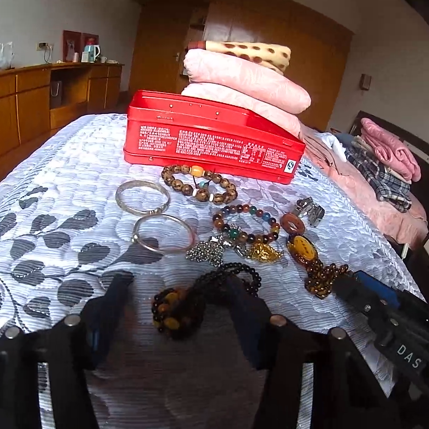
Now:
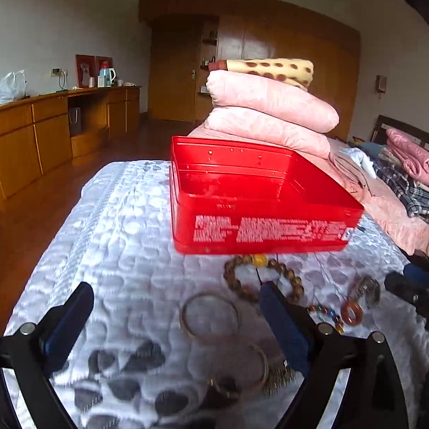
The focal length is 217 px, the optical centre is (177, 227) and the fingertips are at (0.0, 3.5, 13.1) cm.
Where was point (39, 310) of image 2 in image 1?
[4, 195]
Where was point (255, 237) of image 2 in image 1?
[193, 150]
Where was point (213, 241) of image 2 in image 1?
[155, 151]
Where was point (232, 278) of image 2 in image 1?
[167, 175]
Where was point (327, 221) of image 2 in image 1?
[265, 147]
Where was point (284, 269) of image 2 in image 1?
[220, 178]
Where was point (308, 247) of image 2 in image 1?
[249, 172]
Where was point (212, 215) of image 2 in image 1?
[154, 126]
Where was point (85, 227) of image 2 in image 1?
[53, 148]
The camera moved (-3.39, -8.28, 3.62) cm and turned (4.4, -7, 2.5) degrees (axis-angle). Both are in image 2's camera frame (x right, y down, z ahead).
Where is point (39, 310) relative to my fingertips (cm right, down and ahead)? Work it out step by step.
Same point in image 1: (4, 195)
Lens distortion: too large to triangulate
Estimated depth ≈ 14.9 cm
Right of the camera ≈ -11.8 cm
Down from the camera ≈ 7.1 cm
Offset = (right, down, depth) - fingertips = (-11.8, 7.1, 14.9) - (0.0, 3.5, 13.1) = (-11.8, 3.6, 1.8) cm
Between the fingers? no
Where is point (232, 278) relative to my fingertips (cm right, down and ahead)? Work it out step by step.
Same point in image 1: (167, 175)
Lens distortion: small
Without the rotation = (167, 175) rotated by (-4.4, 7, -2.5) degrees = (192, 192)
Disparity in y = 192 - 278 = -86 px
Pixels from centre = 192 - 227 = -35 px
Depth = (focal length · move down - pixels from centre · move ahead) / disparity = (217 · (-8.28) - (-35) · 3.62) / (-86) = (-1796.76 - (-126.7)) / (-86) = -1670.06 / (-86) = 19.4 cm
Right of the camera ≈ 5.1 cm
Down from the camera ≈ 4.8 cm
Offset = (right, down, depth) - fingertips = (5.1, 4.8, 19.4) - (0.0, 3.5, 13.1) = (5.1, 1.3, 6.3) cm
Between the fingers? no
